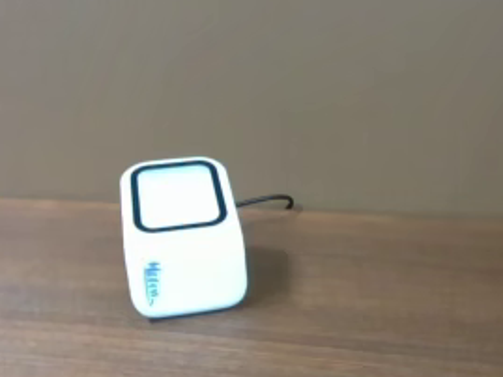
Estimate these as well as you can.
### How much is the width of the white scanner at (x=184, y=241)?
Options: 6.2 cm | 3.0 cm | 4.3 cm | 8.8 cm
8.8 cm

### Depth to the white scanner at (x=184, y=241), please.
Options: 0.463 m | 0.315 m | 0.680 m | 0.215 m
0.463 m

